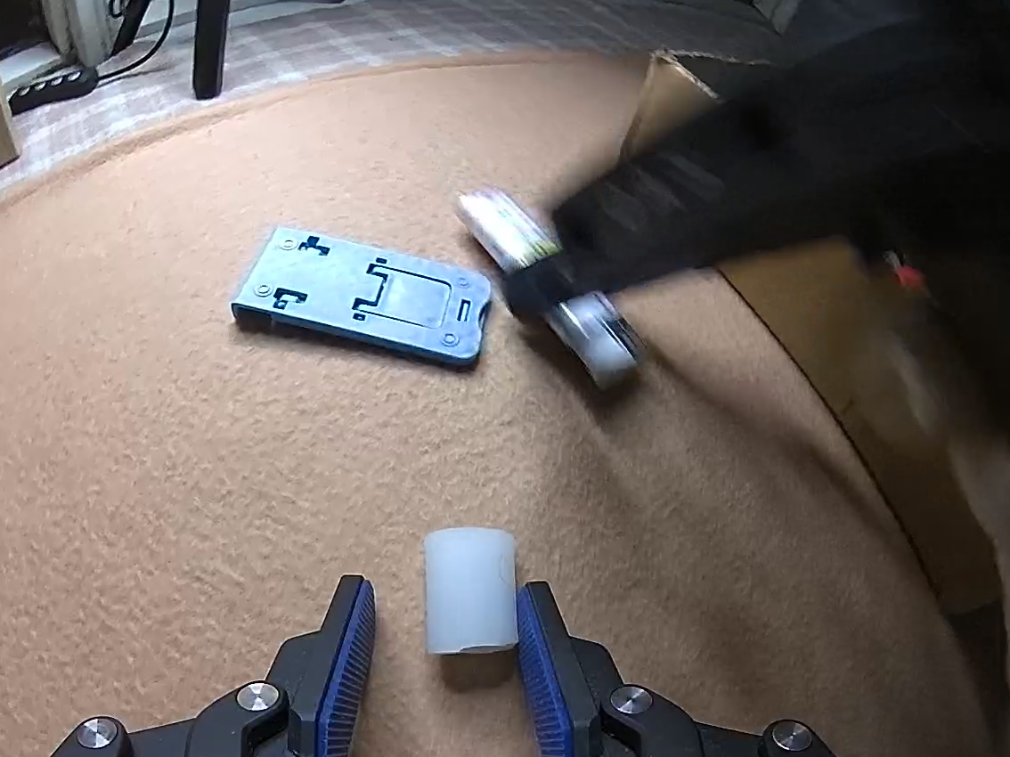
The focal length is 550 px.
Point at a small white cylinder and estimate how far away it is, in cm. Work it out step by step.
Pixel: (468, 563)
Edges: (468, 527), (471, 652)
Size in the image = √((471 − 468)² + (652 − 527)²) = 125 px
Real size ≈ 2.8 cm
Depth = focal length × real size ÷ size in the image = 550 × 2.8 ÷ 125 = 12.3 cm
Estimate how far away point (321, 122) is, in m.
0.22
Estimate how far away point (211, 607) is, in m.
0.12
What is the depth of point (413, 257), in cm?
17.3
